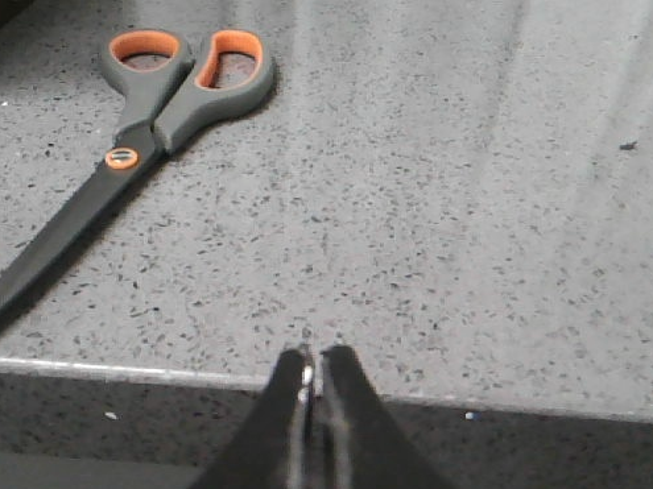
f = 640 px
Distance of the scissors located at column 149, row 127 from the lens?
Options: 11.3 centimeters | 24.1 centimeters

24.1 centimeters

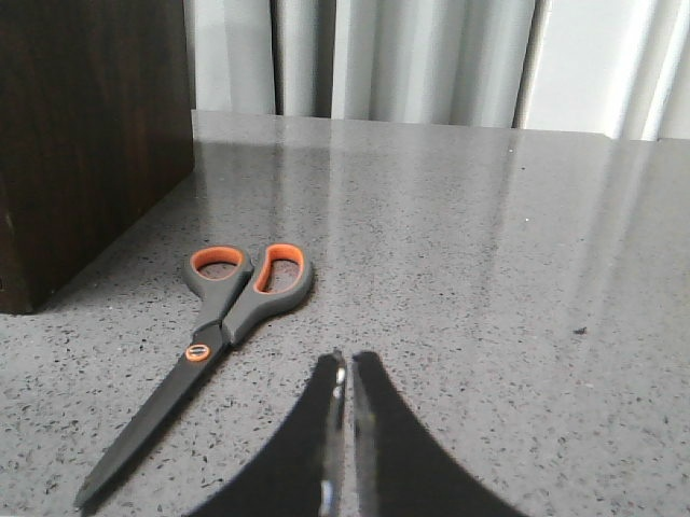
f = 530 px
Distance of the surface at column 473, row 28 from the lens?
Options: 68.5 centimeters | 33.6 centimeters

68.5 centimeters

